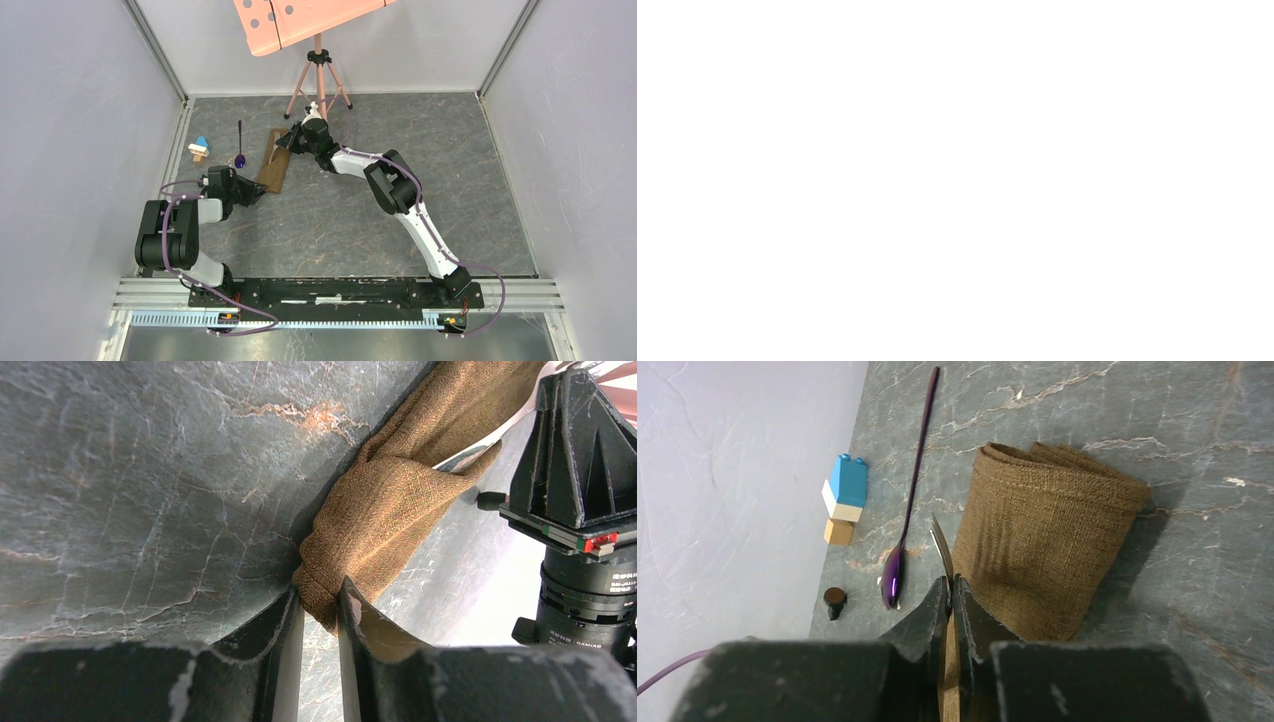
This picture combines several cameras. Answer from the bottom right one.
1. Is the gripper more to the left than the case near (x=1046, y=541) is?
Yes
